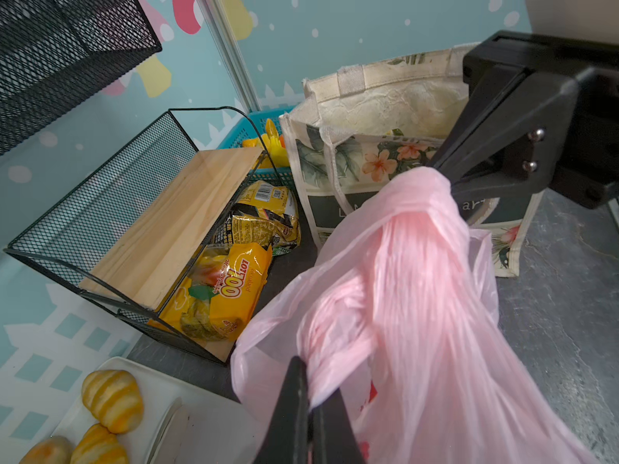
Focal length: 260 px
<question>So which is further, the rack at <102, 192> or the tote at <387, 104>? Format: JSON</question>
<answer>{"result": "rack"}</answer>
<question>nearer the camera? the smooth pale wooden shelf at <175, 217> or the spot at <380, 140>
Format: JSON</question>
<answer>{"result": "spot at <380, 140>"}</answer>
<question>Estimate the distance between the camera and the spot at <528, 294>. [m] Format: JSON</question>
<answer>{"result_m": 0.347}</answer>
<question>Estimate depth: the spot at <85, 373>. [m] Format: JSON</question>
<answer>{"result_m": 0.442}</answer>
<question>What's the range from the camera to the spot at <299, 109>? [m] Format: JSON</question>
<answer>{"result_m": 0.300}</answer>
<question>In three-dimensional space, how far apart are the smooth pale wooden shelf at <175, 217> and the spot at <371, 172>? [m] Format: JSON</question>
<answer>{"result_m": 0.287}</answer>
